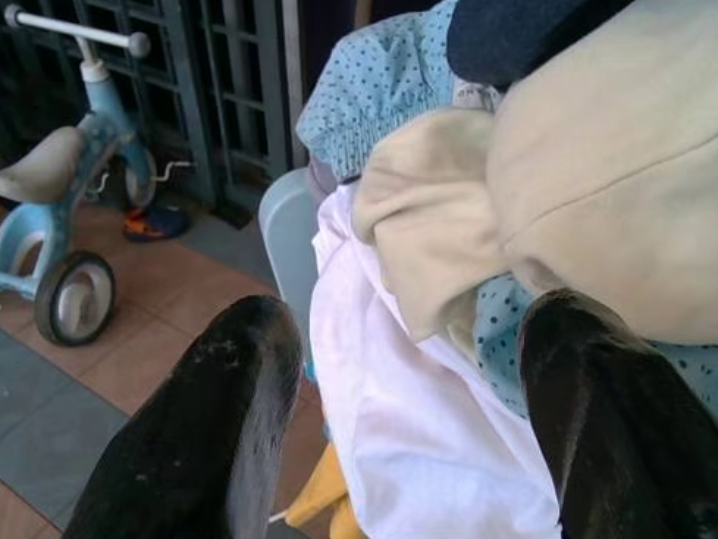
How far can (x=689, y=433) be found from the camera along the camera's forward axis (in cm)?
6.2

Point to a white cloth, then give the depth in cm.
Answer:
(410, 439), 22.9 cm

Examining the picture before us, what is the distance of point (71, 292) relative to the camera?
3.336 feet

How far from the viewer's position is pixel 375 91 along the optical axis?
0.289 m

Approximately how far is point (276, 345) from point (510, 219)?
9.5 centimetres

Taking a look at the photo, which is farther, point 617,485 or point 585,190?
point 585,190

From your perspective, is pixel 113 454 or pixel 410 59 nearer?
pixel 113 454

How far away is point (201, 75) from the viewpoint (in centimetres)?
118.6

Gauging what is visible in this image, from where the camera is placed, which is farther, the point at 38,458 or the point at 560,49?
the point at 38,458

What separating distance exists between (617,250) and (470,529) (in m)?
0.130

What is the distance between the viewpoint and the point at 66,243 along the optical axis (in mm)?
1090

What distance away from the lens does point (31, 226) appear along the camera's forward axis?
107.0 centimetres

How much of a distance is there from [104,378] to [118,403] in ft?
0.186

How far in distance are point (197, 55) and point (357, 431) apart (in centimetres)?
106.8

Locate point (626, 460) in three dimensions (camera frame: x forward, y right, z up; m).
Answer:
(0.065, 0.030, -0.021)

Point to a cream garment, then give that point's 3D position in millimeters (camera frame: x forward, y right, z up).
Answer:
(601, 188), at (138, 57, 19)

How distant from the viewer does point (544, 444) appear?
0.304ft

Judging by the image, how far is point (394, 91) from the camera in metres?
0.285

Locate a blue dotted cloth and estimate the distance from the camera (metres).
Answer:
[389, 80], 0.287 metres

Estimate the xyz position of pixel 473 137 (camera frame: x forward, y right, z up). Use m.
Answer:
(0.225, 0.043, 0.050)
